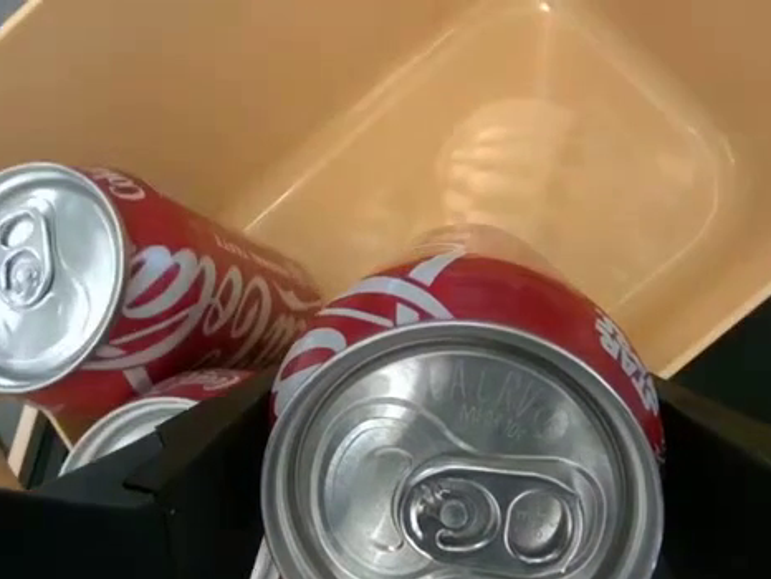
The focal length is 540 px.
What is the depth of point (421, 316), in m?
0.076
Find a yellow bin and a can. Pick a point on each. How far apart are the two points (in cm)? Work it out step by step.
Yellow bin: at (682, 134), depth ~ 21.4 cm
Can: at (96, 291), depth ~ 11.8 cm
Difference in the image plane ~ 19.2 cm
Depth difference = 21.4 - 11.8 = 9.6 cm
Total distance = sqrt(difference in the image plane**2 + depth difference**2) = sqrt(19.2**2 + 9.6**2) = 21.5 cm
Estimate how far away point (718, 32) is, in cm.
19.1
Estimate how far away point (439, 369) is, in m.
0.075
